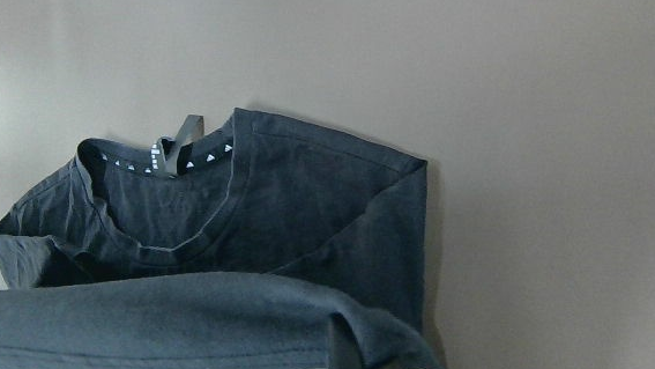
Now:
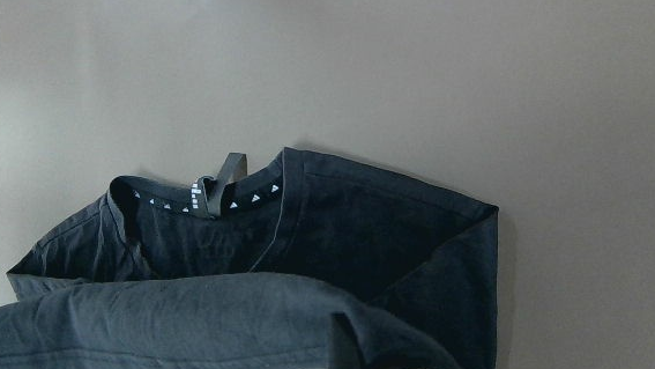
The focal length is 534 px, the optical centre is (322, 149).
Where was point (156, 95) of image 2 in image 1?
[122, 60]
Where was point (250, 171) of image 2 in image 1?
[206, 132]
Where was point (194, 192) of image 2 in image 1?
[154, 153]
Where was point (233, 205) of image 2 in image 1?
[190, 164]
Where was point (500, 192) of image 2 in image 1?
[431, 147]
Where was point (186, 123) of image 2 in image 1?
[149, 87]
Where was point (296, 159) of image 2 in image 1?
[245, 119]
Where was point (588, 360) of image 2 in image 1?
[506, 305]
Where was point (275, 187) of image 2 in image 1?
[228, 147]
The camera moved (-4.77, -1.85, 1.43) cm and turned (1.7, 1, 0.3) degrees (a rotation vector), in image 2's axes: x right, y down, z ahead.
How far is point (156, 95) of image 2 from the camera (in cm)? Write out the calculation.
In image 1: (122, 60)
Lens distortion: small
Without the rotation = (122, 60) rotated by (-1.7, -1, -0.3) degrees = (112, 77)
Disparity in x = 112 - 156 = -44 px
Pixels from centre = 112 - 322 = -210 px
Depth = (focal length * move right - pixels from centre * move ahead) / disparity = (534 * (-4.77) - (-210) * 1.43) / (-44) = (-2547.18 - (-300.3)) / (-44) = -2246.88 / (-44) = 51.1 cm
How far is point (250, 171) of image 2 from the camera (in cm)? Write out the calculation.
In image 1: (206, 132)
Lens distortion: small
Without the rotation = (206, 132) rotated by (-1.7, -1, -0.3) degrees = (196, 148)
Disparity in x = 196 - 250 = -54 px
Pixels from centre = 196 - 322 = -126 px
Depth = (focal length * move right - pixels from centre * move ahead) / disparity = (534 * (-4.77) - (-126) * 1.43) / (-54) = (-2547.18 - (-180.18)) / (-54) = -2367 / (-54) = 43.8 cm
